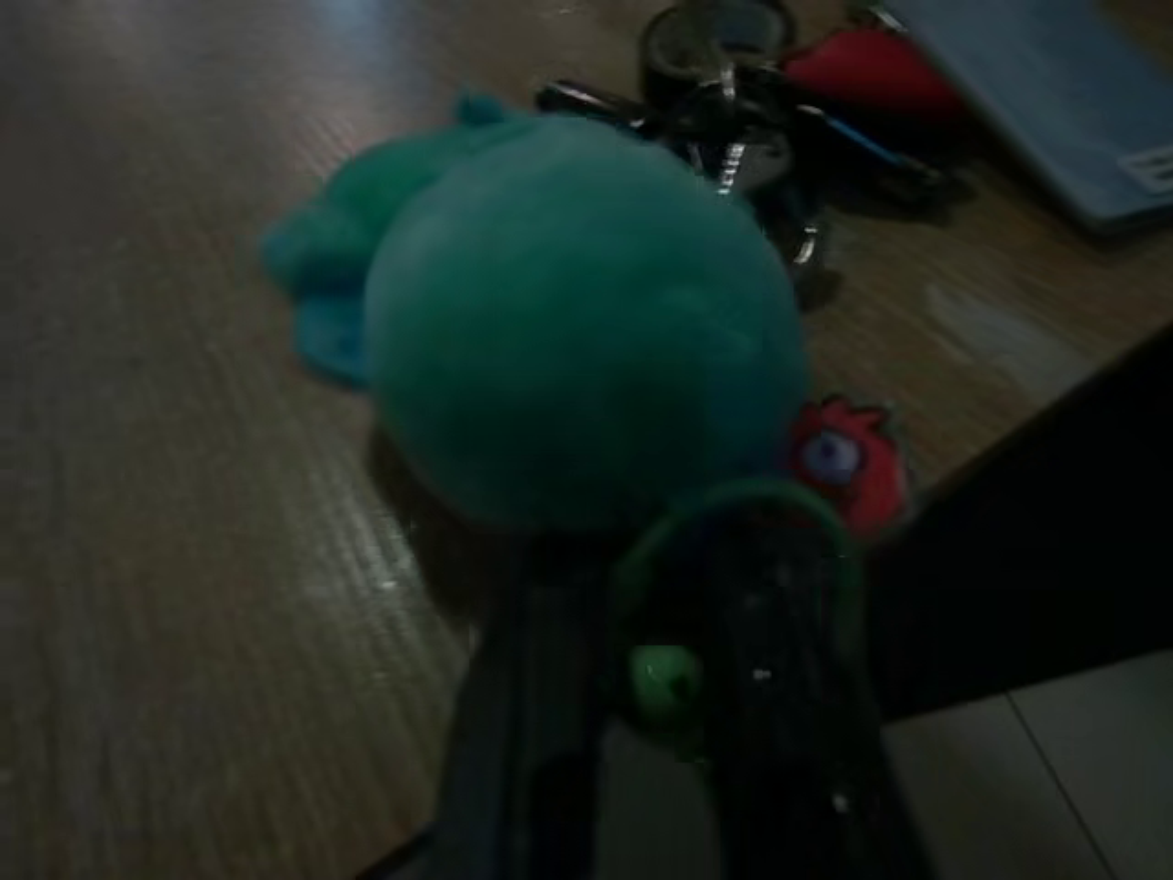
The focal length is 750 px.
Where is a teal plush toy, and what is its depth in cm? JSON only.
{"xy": [563, 321], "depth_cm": 8.5}
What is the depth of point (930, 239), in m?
0.17
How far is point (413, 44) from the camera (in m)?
0.24
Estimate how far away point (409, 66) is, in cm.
23.0
